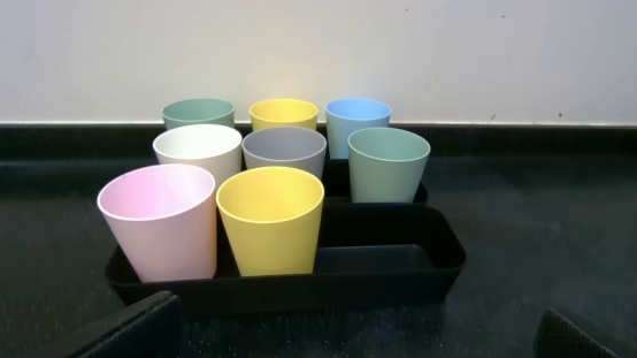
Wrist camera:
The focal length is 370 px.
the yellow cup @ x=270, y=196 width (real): 0.063 m
